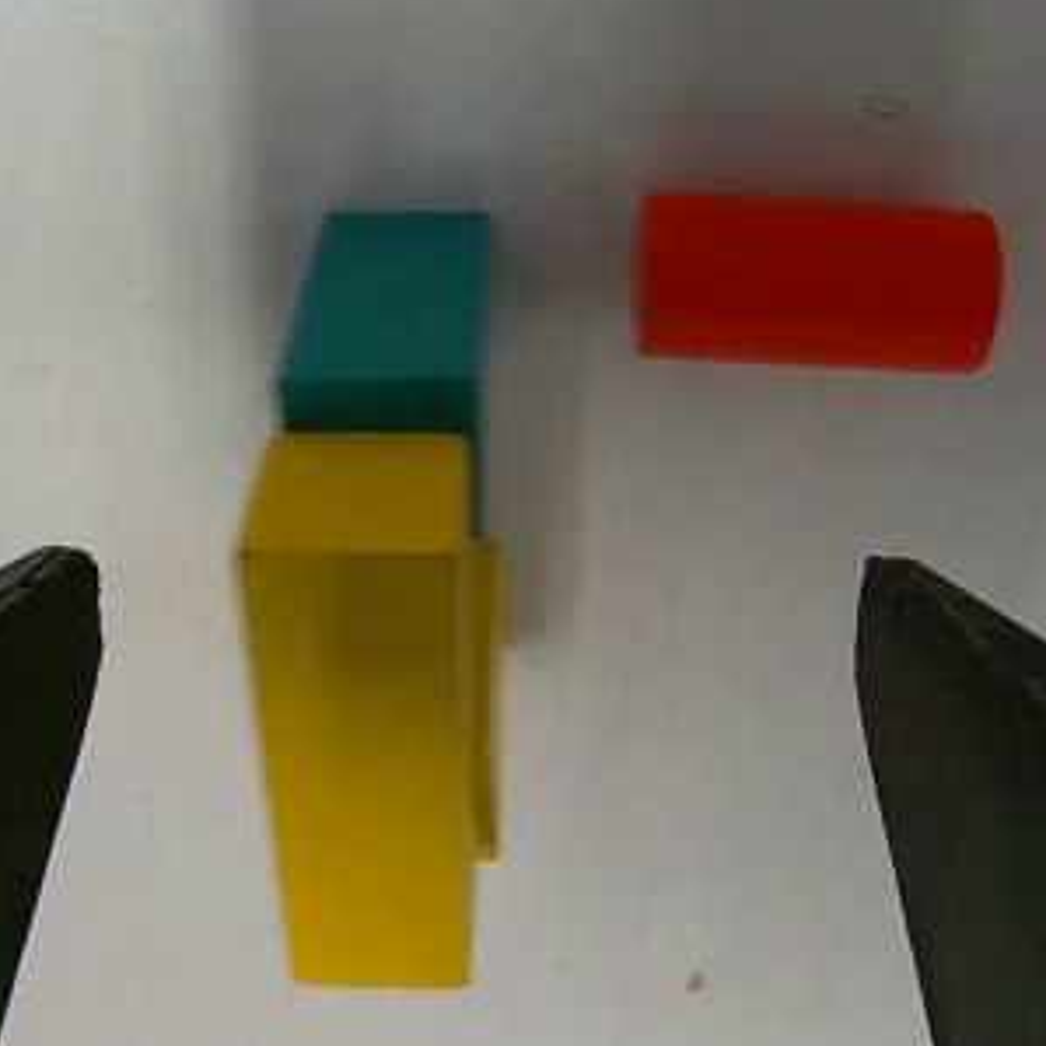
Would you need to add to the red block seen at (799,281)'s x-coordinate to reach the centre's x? no
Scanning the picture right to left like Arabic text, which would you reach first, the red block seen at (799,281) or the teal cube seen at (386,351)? the red block
